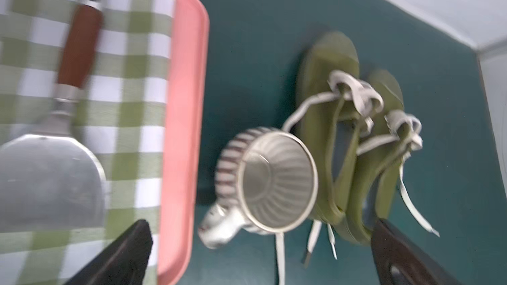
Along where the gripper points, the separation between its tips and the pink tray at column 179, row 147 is 14 cm.
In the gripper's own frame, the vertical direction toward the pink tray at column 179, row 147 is down.
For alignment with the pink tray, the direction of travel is left.
